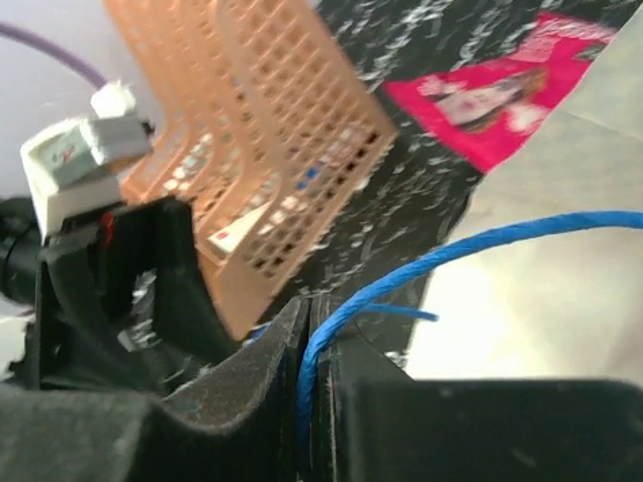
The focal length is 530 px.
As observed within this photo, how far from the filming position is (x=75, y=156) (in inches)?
10.87

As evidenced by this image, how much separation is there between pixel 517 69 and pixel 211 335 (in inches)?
14.95

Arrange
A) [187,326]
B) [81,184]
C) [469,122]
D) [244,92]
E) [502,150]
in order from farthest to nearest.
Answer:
[244,92]
[469,122]
[502,150]
[187,326]
[81,184]

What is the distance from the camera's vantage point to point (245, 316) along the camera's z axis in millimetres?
617

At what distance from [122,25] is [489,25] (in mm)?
481

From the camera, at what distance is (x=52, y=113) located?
80.8cm

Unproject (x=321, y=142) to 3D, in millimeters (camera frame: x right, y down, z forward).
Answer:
(1, -109, 595)

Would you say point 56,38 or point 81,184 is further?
point 56,38

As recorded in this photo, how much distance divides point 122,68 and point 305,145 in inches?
16.51

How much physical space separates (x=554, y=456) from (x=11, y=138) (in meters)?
0.91

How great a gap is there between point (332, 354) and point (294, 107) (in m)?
0.48

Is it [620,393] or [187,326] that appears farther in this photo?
[187,326]

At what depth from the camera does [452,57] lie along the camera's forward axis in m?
0.68

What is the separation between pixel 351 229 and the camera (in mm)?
622

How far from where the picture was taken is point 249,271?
600mm

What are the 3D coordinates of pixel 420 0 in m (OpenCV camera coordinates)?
(0.147, -0.356, 0.781)

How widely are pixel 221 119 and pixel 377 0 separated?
0.36m

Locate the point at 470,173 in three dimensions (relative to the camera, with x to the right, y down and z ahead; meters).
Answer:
(0.161, -0.072, 0.568)

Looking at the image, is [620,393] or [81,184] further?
[81,184]

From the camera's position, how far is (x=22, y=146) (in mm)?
804

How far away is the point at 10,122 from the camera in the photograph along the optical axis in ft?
2.57

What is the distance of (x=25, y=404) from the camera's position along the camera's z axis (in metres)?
0.03

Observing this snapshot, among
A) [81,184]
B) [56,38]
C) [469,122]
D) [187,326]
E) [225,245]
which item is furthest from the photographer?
[56,38]
